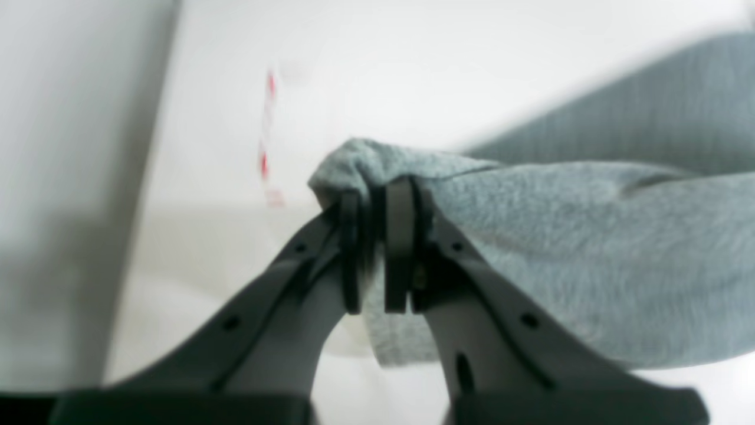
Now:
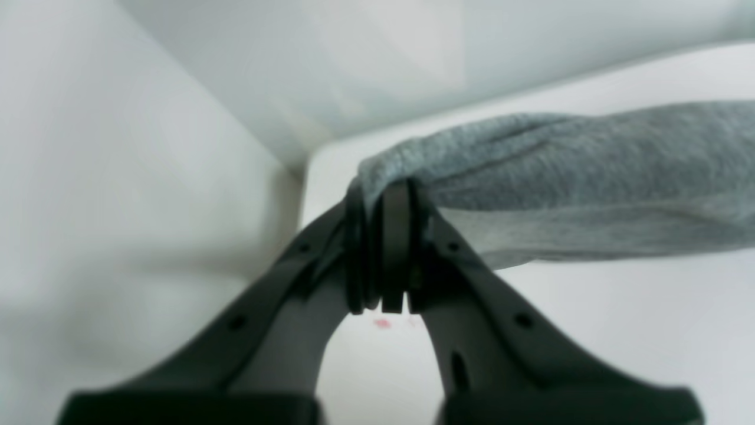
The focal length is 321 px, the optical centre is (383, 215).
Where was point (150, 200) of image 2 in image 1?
out of view
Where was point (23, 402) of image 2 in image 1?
out of view
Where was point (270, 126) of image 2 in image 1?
out of view
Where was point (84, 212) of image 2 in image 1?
out of view
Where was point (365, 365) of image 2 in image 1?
[251, 259]
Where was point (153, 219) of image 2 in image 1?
out of view
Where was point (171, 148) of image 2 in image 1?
out of view
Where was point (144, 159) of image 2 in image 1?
out of view
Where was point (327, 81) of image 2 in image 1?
out of view
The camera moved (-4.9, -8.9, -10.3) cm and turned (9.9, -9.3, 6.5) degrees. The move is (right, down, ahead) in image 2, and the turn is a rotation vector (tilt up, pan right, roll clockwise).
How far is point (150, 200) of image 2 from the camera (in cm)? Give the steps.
Match in image 1: out of view, so can't triangulate
Estimated depth ≈ 50.4 cm
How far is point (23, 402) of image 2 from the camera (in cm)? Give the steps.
Match in image 1: out of view, so can't triangulate
Estimated depth ≈ 36.0 cm
